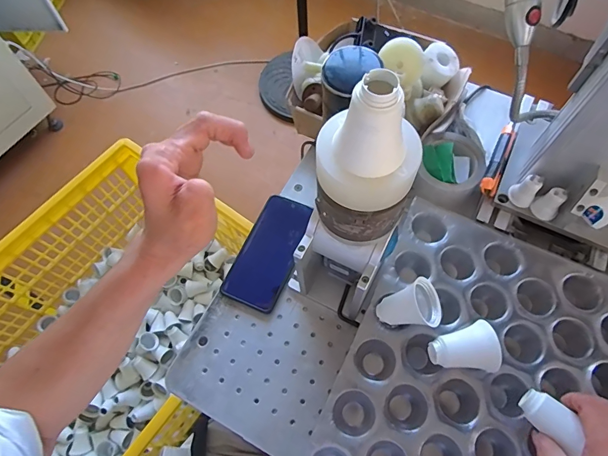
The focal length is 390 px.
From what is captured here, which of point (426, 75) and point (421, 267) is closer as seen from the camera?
point (421, 267)

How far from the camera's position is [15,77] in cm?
147.5

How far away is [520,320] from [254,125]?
5.458ft

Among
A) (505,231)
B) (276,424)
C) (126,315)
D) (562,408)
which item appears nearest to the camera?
(126,315)

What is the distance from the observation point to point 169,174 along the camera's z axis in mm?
260

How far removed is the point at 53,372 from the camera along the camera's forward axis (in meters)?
0.33

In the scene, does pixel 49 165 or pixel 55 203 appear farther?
pixel 49 165

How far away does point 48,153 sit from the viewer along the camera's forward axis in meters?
1.76

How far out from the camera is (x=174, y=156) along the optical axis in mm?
276

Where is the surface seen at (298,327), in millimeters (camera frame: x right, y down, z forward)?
(-7, 128, 500)

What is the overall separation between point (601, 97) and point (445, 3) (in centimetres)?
189.6

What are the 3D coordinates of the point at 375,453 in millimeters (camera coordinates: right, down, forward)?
(78, 247, 419)

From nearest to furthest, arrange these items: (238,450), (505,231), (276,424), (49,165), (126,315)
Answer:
1. (126,315)
2. (276,424)
3. (505,231)
4. (238,450)
5. (49,165)

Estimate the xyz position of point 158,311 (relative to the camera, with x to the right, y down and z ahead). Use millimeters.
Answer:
(-441, 254, 1191)

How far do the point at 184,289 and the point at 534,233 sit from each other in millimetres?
997

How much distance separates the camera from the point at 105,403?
1130 millimetres

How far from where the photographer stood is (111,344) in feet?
1.10

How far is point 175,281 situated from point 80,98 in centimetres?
115.2

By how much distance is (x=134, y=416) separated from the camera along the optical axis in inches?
44.62

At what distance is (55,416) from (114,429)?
3.139 ft

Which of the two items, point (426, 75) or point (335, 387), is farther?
point (426, 75)

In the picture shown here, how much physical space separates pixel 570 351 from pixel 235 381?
1.346 ft

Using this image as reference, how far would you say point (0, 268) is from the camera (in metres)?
1.04
